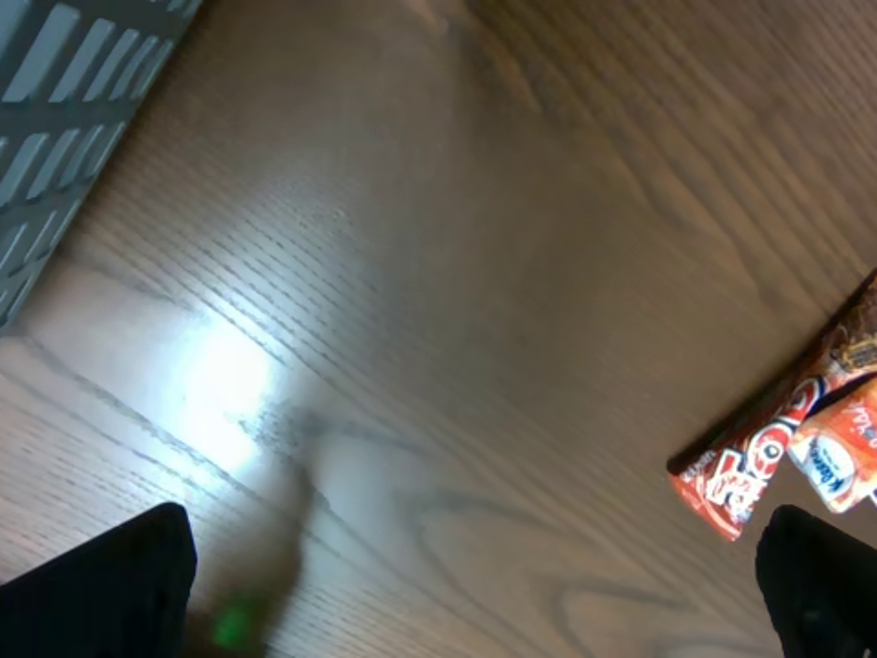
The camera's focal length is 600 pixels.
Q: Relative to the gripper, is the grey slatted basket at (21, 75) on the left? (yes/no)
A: Yes.
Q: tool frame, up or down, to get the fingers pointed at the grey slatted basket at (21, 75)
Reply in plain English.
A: In the gripper's frame, the vertical direction toward the grey slatted basket at (21, 75) is up.
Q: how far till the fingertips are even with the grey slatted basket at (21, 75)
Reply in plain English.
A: Measured along the approach axis, the fingertips are short of the grey slatted basket at (21, 75) by 7.7 centimetres.
